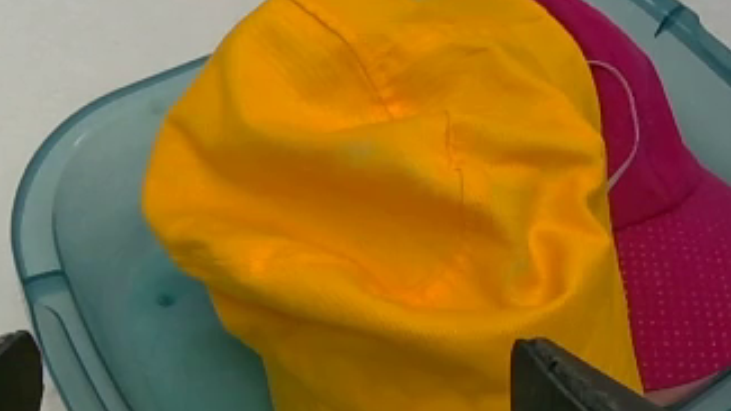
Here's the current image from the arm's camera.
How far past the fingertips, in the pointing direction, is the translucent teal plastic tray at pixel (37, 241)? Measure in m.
Around 0.133 metres
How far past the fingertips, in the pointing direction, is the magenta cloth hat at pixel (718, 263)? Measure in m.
Around 0.145 metres
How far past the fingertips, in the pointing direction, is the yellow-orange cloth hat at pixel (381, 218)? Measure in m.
Around 0.112 metres
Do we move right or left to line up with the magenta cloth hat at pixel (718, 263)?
Right
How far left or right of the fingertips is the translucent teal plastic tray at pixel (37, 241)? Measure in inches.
Left 3.9 inches
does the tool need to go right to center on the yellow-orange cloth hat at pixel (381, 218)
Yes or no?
Yes
